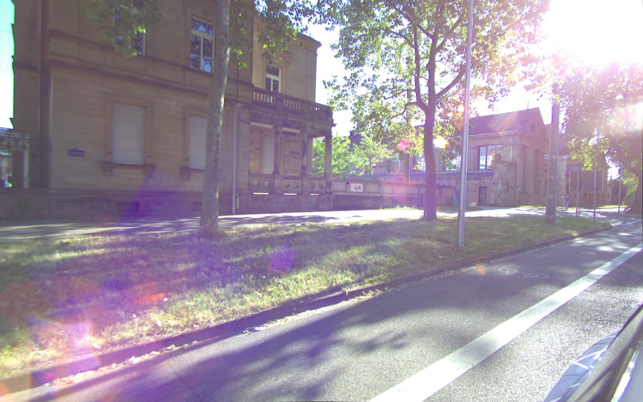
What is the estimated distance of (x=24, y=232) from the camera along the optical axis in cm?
768

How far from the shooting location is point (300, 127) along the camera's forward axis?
16.8m

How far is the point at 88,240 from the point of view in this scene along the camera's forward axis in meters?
6.99

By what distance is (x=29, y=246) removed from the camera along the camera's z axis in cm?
598

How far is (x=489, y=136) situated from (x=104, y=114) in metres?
38.3

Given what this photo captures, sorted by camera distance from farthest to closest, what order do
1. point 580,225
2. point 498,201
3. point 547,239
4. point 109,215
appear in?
point 498,201, point 580,225, point 109,215, point 547,239

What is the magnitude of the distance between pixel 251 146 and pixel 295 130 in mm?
2964

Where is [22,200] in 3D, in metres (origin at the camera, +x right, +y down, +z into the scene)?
(-8.89, 0.11, 10.03)

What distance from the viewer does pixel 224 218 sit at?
11817 mm

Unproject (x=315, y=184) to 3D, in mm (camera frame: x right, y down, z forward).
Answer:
(-90, -648, 17559)

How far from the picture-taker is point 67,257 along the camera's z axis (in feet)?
17.9

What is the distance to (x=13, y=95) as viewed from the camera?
1296cm

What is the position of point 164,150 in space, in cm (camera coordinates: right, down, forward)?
(-573, -169, 1250)

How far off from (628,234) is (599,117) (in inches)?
1318

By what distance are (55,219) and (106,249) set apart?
19.3 feet

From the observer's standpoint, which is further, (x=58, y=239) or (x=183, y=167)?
(x=183, y=167)

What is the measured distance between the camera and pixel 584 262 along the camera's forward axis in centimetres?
759

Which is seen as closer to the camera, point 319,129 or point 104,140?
point 104,140

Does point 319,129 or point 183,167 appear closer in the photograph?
point 183,167

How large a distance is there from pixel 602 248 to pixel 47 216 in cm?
1697

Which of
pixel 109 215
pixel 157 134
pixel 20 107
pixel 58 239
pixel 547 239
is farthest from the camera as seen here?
pixel 20 107

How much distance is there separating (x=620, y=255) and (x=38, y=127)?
66.4 ft

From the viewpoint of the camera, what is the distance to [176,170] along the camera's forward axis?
12.8m
